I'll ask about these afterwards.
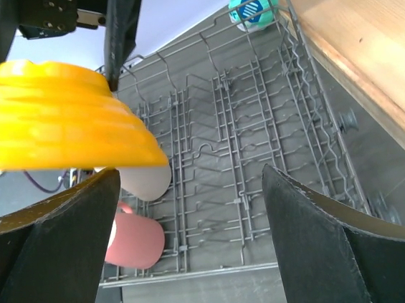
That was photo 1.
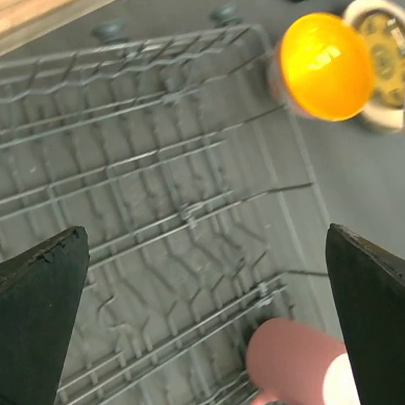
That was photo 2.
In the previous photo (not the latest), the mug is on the left.
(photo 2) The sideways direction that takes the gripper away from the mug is left.
